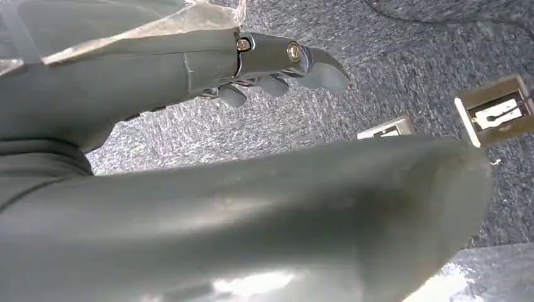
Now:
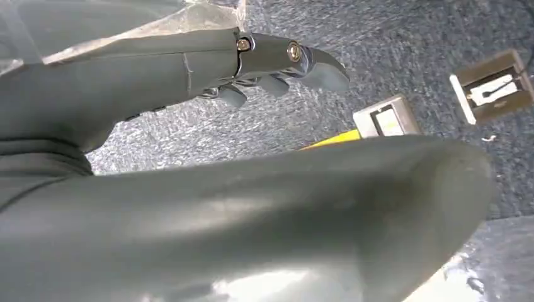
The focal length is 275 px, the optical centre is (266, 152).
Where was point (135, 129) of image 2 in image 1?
[138, 144]
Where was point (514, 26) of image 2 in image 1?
[517, 52]
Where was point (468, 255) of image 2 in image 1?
[474, 281]
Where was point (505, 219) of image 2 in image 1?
[512, 245]
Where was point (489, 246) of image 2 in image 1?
[497, 273]
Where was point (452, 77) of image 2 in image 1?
[456, 100]
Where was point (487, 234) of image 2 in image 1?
[495, 260]
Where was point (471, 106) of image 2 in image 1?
[476, 130]
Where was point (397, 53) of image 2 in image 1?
[402, 76]
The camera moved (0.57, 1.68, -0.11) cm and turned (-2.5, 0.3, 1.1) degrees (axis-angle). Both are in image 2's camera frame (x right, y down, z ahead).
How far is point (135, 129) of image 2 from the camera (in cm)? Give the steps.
In image 1: (138, 144)
Lens distortion: small
Without the rotation = (138, 144) rotated by (2.5, -0.3, -1.1) degrees = (136, 134)
Parallax in y = 134 - 129 = 5 px, too small to triangulate
Depth ≈ 89.0 cm
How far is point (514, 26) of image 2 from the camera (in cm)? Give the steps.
In image 1: (517, 52)
Lens distortion: small
Without the rotation = (517, 52) rotated by (2.5, -0.3, -1.1) degrees = (517, 34)
Parallax in y = 34 - 26 = 8 px, too small to triangulate
Depth ≈ 54.0 cm
